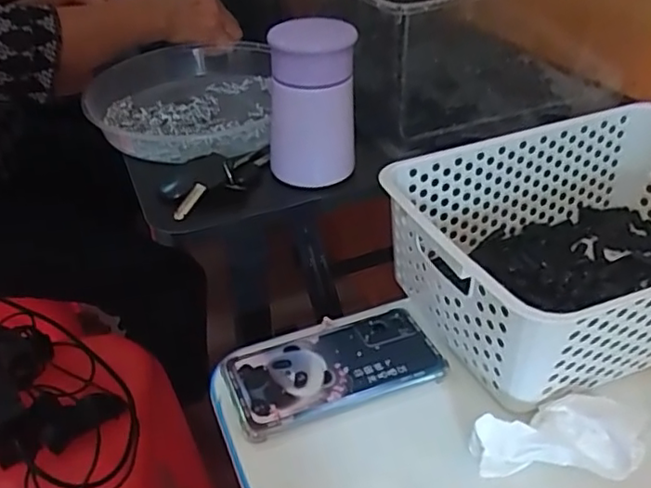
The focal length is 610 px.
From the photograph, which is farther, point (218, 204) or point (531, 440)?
point (218, 204)

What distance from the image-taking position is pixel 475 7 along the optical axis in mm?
930

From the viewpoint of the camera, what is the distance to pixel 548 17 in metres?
0.681

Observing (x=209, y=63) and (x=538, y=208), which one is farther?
(x=209, y=63)

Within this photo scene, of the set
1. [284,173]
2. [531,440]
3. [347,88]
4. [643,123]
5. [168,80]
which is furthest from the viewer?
[168,80]

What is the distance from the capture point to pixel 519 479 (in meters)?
0.425

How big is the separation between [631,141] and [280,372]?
0.435 m

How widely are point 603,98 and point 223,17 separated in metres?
0.449

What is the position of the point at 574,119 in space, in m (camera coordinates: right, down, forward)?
(0.238, -0.121, 0.620)

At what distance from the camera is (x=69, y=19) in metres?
0.674

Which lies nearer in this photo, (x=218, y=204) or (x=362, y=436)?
(x=362, y=436)

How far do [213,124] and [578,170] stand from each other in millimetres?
376

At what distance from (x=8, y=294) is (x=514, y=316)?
2.363 feet

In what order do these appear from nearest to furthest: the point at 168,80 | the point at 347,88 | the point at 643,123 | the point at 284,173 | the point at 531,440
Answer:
the point at 531,440, the point at 347,88, the point at 284,173, the point at 643,123, the point at 168,80

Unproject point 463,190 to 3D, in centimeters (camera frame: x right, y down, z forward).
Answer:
(12.8, -5.1, 59.2)

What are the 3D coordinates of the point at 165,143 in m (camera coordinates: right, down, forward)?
(-0.154, -0.097, 0.577)

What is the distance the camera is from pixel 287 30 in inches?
20.23

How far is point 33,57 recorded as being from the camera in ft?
1.954

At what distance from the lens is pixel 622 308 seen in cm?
42.0

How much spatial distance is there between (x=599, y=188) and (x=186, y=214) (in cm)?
43.2

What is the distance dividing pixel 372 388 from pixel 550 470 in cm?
12.9

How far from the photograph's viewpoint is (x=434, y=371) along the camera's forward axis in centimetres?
49.2

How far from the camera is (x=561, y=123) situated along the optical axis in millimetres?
615
